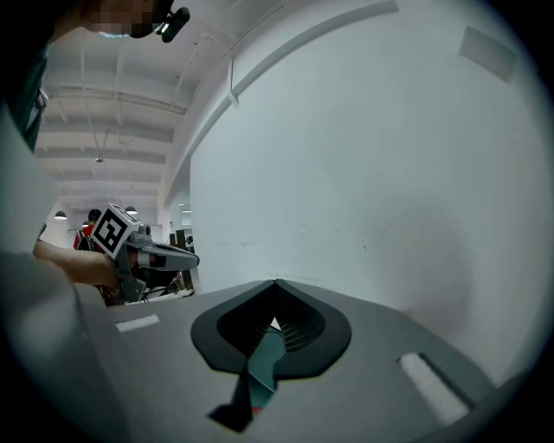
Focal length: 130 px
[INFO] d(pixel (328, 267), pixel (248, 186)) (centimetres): 53.4
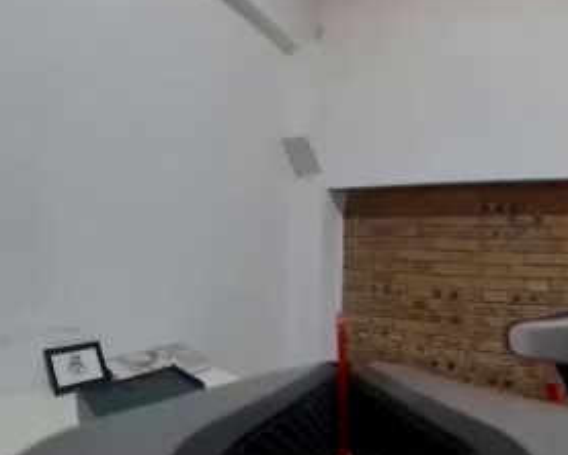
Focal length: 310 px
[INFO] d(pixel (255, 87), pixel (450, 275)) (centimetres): 122.4
